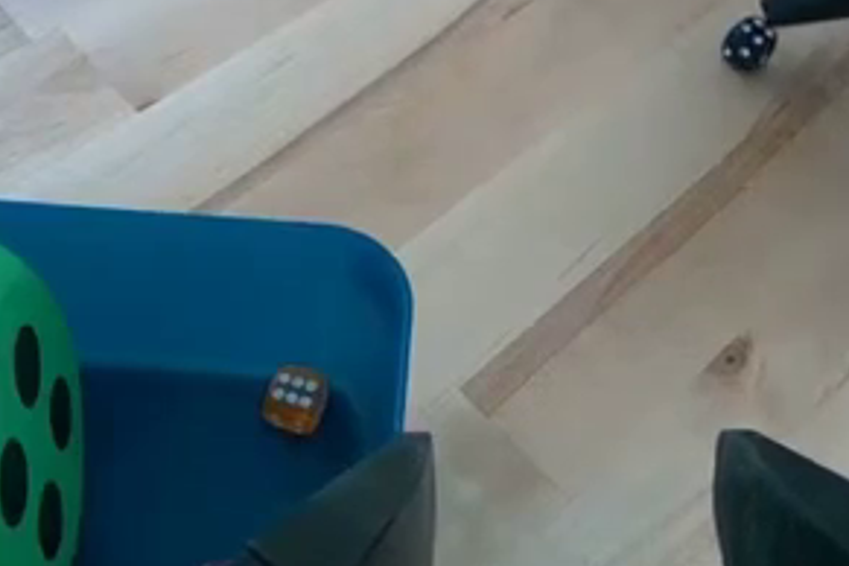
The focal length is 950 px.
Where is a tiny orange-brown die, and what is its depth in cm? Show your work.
Pixel: (296, 398)
Edges: (288, 435), (302, 367)
Size in pixels = sqrt((302 - 288)**2 + (435 - 367)**2) = 69 px
Physical size ~ 1.9 cm
Depth = focal length * physical size / size in pixels = 950 * 1.9 / 69 = 26.2 cm
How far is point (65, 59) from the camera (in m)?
0.297
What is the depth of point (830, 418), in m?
0.277
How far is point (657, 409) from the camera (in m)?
0.271
